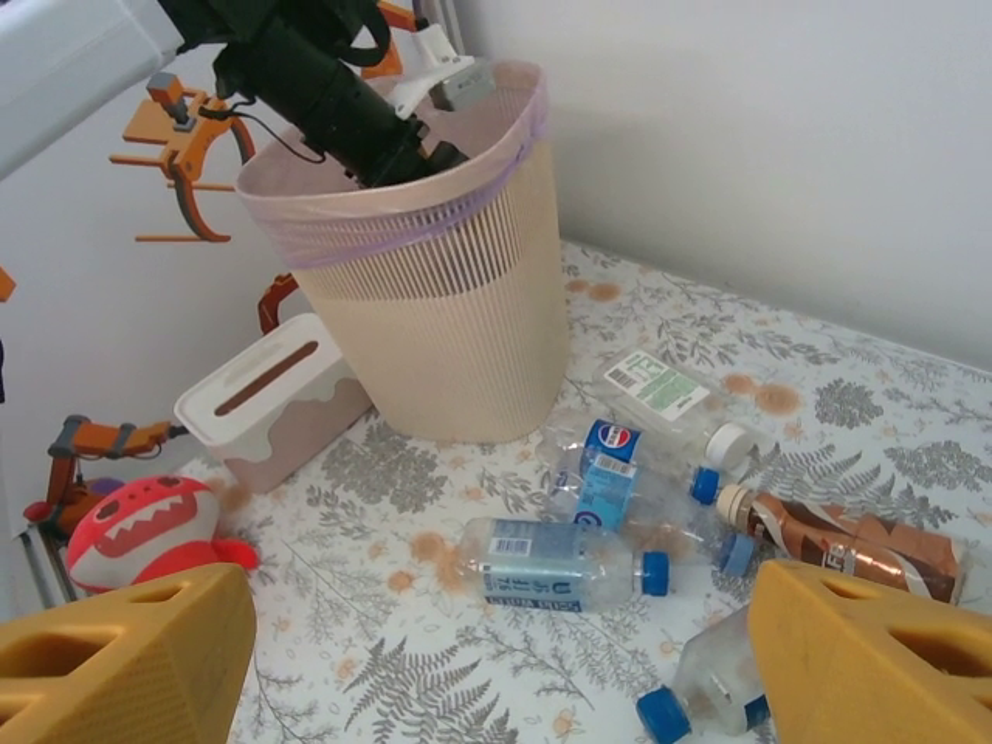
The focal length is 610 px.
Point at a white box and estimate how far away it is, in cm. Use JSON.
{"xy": [272, 403], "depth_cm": 62.0}
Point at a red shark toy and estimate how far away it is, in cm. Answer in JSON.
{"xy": [148, 527], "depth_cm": 53.4}
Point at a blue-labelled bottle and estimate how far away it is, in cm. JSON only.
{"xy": [566, 561], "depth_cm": 45.7}
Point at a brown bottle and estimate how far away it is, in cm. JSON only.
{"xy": [853, 546], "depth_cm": 41.5}
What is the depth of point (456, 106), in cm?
45.5
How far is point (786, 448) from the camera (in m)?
0.550
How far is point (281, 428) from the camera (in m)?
0.629
